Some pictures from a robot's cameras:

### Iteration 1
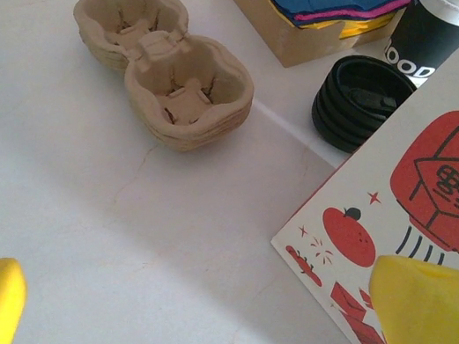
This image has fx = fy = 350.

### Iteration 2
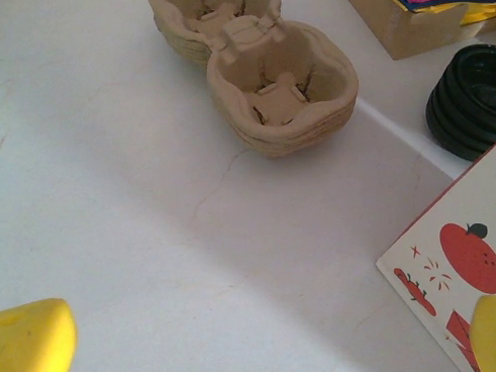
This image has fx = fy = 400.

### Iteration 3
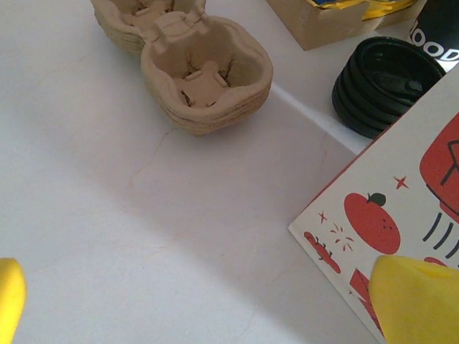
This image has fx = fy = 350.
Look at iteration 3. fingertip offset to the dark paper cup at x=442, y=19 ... 10 inches to the right, 1 inch up, 12 inches forward
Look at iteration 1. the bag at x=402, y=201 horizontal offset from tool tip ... 4 inches to the right
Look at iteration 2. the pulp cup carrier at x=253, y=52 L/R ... left
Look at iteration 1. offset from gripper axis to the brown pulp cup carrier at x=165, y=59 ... 1 inch to the left, 0 inches up
